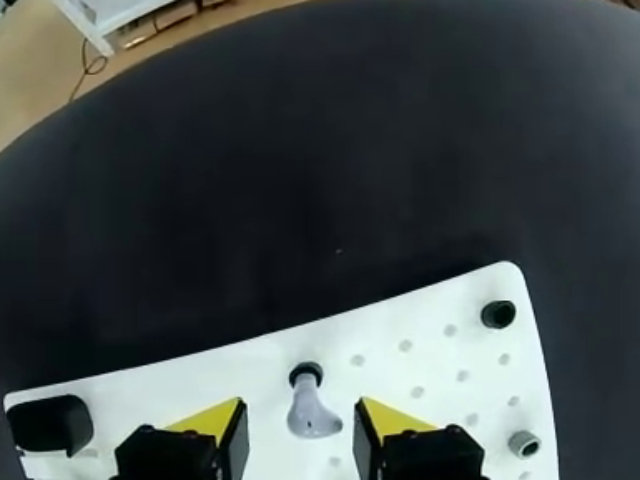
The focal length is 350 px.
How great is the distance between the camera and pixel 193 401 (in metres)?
0.131

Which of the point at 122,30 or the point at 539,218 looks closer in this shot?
the point at 539,218

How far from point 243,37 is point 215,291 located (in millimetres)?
150

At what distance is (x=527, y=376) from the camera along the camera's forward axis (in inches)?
4.83

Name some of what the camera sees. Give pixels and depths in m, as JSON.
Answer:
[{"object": "single lavender earbud", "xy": [313, 414], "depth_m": 0.097}]

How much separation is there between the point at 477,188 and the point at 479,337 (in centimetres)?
6.7

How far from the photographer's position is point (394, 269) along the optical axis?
0.475ft

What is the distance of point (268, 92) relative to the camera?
17.1 centimetres

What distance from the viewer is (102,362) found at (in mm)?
146

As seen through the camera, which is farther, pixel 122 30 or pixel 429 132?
pixel 122 30

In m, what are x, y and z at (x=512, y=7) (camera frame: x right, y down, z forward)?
(0.133, -0.167, 0.178)

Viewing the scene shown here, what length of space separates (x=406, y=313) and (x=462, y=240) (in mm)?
42

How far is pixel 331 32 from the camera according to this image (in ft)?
0.583

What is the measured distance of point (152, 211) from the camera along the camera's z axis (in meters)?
0.161

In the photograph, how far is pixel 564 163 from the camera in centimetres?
14.9

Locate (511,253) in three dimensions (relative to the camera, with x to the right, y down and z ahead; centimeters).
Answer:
(8.6, 0.4, 14.2)

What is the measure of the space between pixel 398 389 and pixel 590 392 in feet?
0.342
